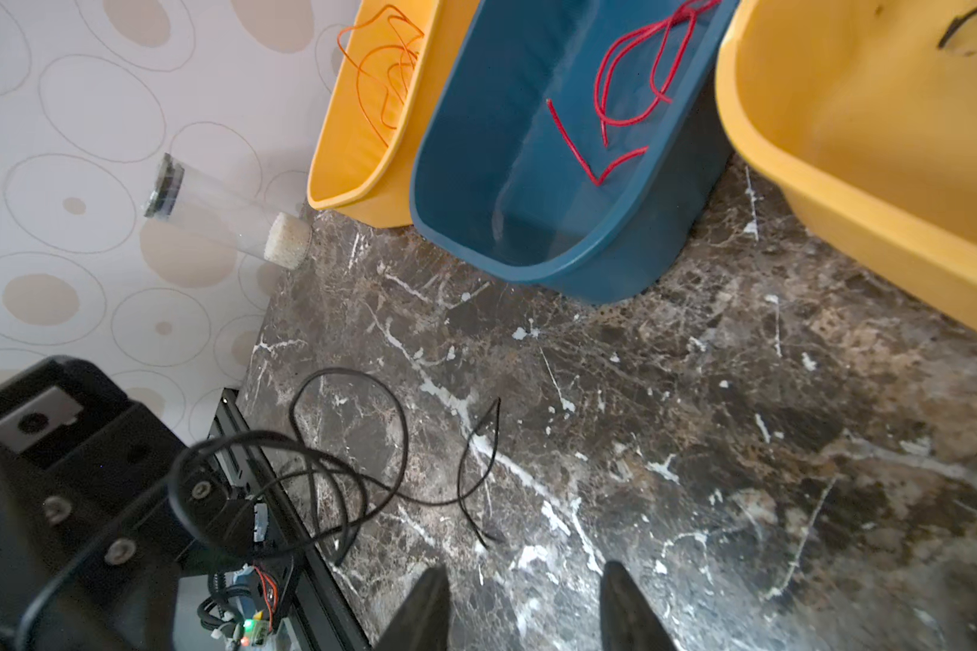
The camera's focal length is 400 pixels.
the big yellow tray at pixel column 928, row 153 offset from the fingertips along pointing direction - 3 inches
the big yellow tray at pixel column 928, row 153 left-right relation to gripper - right
tool tip to the blue tray at pixel column 506, row 200 along axis - 9 inches
the blue tray at pixel column 506, row 200 height off gripper centerline, wrist view - 2 inches up
Vertical gripper aim correction toward the big yellow tray at pixel column 928, row 153 (wrist cam) - up
